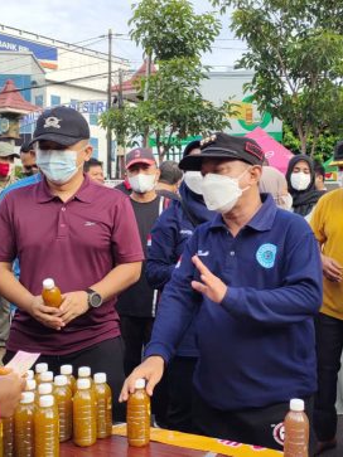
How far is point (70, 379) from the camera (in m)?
2.387
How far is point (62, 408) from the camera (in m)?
2.229
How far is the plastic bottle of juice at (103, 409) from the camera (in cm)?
227.7
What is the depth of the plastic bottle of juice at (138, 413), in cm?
216.2
